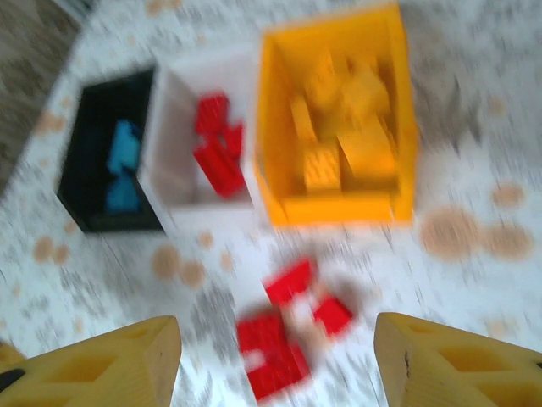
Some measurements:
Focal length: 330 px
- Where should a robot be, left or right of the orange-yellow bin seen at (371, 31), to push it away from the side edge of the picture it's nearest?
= right
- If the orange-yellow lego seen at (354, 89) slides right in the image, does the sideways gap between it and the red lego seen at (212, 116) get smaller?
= no
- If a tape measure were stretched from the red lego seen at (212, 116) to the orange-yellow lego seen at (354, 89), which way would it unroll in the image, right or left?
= right
